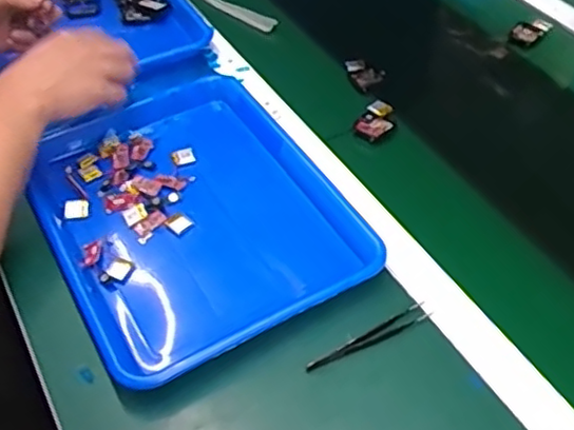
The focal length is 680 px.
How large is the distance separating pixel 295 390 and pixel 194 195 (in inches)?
9.03

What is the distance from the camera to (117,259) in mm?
605

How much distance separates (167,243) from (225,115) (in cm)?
19.6

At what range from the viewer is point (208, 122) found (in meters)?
0.734

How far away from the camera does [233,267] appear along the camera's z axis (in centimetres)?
61.1

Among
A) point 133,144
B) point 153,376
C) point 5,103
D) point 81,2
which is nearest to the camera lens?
point 153,376

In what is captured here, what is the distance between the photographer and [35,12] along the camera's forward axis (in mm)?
719

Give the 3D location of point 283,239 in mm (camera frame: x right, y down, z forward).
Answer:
(-3, 23, 622)

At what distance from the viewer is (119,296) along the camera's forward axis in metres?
0.596

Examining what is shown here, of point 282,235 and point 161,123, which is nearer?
point 282,235

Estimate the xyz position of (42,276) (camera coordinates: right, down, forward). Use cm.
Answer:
(-23.5, 6.0, 66.5)

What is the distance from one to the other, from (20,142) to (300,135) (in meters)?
0.294

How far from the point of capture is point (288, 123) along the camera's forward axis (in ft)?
2.486

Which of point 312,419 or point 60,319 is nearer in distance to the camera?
point 312,419

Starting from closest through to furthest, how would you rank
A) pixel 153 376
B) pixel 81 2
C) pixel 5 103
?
pixel 153 376
pixel 5 103
pixel 81 2

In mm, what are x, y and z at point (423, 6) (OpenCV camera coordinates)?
(341, -520, 1671)

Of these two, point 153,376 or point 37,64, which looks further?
point 37,64

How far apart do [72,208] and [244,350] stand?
0.772ft

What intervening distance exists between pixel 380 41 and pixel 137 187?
1230mm

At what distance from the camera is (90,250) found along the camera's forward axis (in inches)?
24.13

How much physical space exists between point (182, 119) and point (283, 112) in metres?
0.113

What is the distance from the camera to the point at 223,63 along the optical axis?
80.8cm

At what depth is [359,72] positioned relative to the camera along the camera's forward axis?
77.9cm
